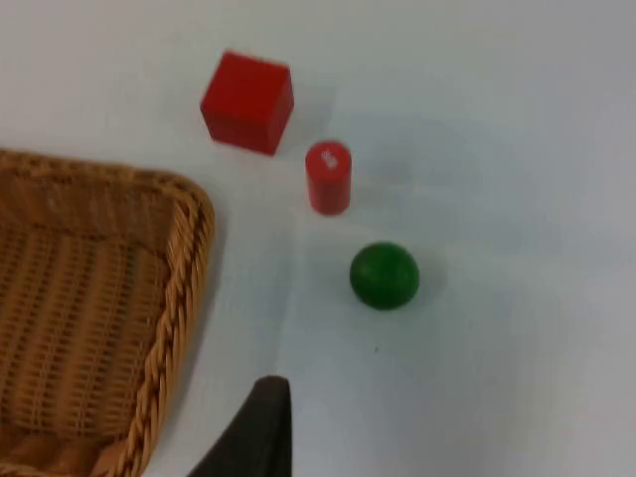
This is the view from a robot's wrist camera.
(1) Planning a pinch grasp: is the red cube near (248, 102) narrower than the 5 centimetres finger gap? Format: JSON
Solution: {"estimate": false}
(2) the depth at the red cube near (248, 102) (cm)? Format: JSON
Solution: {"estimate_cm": 40.6}
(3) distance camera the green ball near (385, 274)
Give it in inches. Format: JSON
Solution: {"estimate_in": 14.5}
